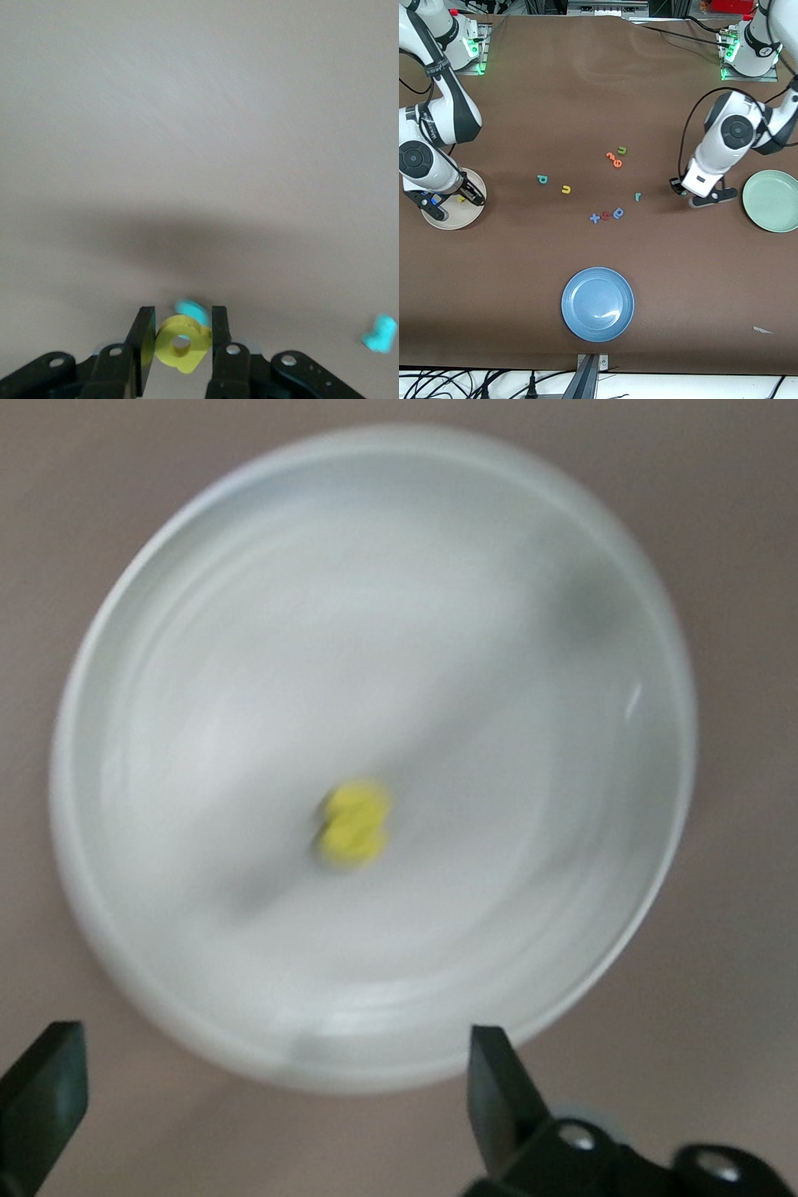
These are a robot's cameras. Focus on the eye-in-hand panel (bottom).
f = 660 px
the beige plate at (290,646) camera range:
20 cm
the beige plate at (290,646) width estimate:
20 cm
